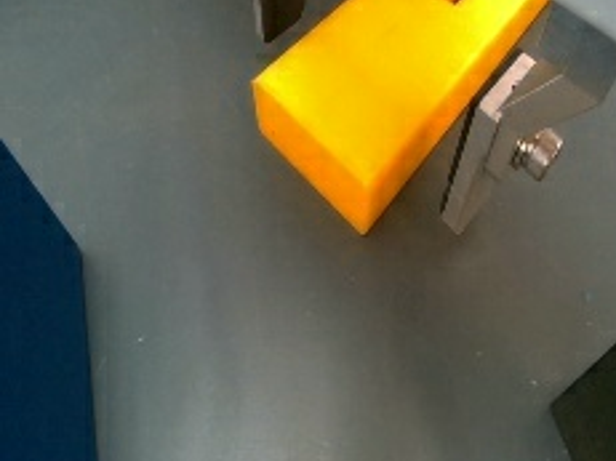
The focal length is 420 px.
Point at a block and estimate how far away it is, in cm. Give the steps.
Location: (361, 102)
Endpoints: (330, 16), (455, 115)
Span in pixels = sqrt((455 - 330)^2 + (115 - 16)^2) = 159 px
Real span ≈ 5.5 cm
Depth = focal length * real span / span in pixels = 420 * 5.5 / 159 = 14.5 cm
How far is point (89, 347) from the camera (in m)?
0.12
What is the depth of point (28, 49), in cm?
18.0
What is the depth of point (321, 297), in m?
0.13
